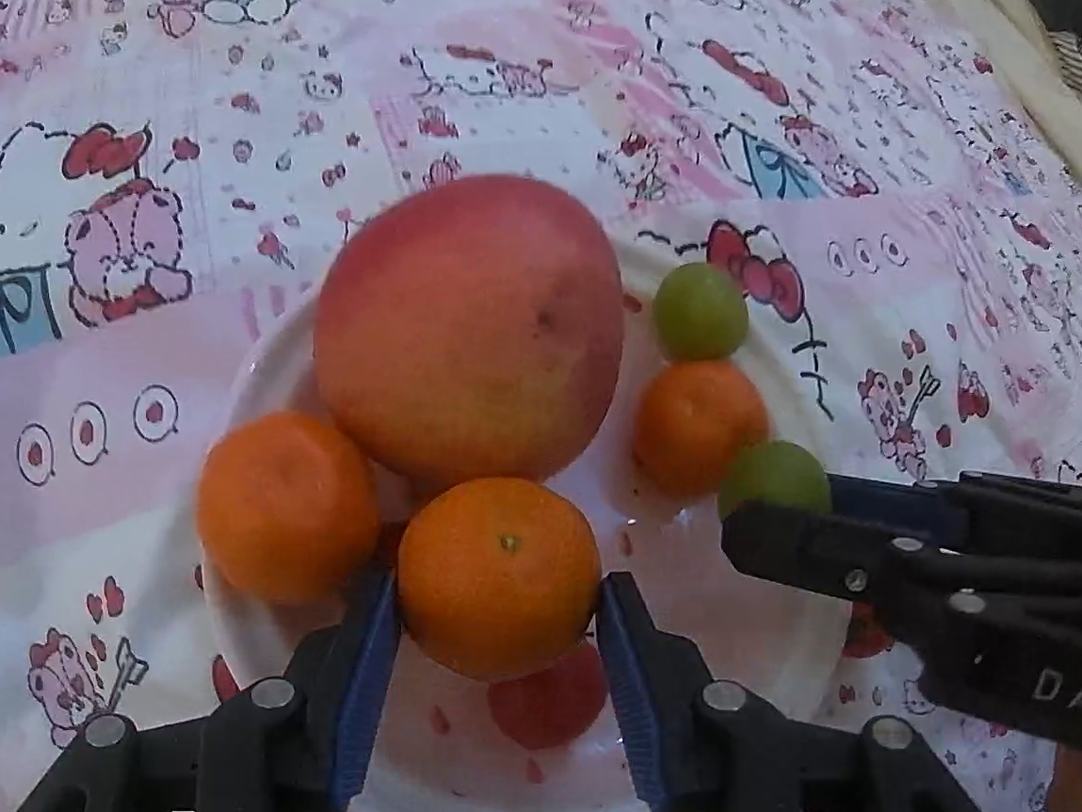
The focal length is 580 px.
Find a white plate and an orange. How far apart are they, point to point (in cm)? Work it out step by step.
White plate: pixel (458, 791), depth ~ 13.1 cm
Orange: pixel (500, 571), depth ~ 10.3 cm
Difference in the image plane ~ 6.9 cm
Depth difference = 13.1 - 10.3 = 2.8 cm
Straight-line distance = sqrt(difference in the image plane**2 + depth difference**2) = sqrt(6.9**2 + 2.8**2) = 7.4 cm
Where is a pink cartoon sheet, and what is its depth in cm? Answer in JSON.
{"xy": [128, 120], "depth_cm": 17.9}
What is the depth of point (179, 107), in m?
0.185
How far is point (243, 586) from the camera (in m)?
0.119
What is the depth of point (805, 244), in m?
0.216
